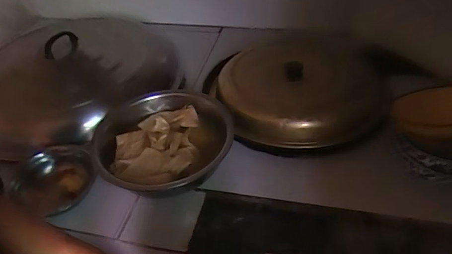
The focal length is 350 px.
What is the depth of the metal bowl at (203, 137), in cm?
73.8
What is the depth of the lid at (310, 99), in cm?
84.2
